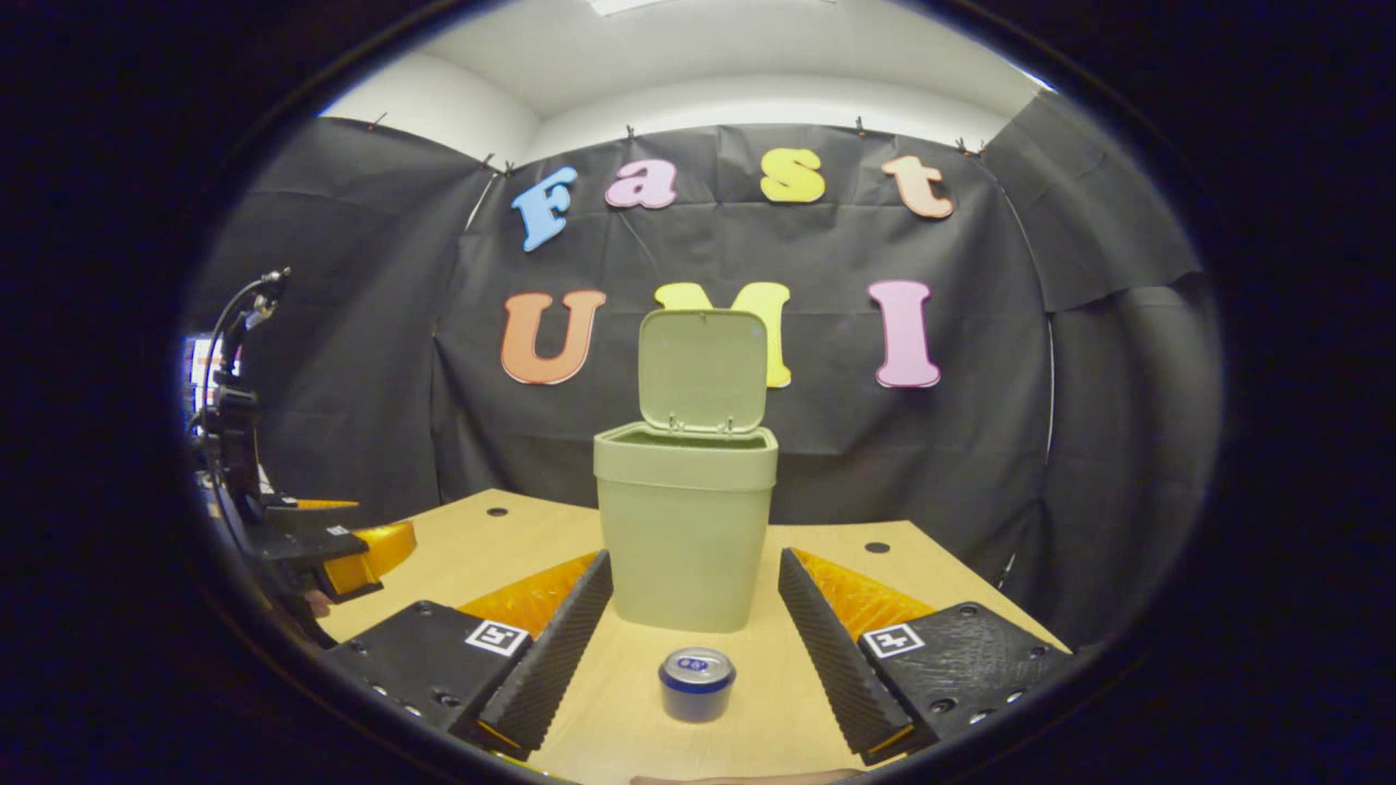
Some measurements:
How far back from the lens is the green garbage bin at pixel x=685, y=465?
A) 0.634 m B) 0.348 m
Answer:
B
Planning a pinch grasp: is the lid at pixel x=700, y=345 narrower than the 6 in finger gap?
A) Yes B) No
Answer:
B
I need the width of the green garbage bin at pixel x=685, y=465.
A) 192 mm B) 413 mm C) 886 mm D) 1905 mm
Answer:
A
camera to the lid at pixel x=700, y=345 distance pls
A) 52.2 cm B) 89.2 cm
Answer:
A
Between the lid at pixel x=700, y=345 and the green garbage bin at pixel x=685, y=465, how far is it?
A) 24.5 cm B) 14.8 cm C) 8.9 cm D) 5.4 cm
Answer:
A
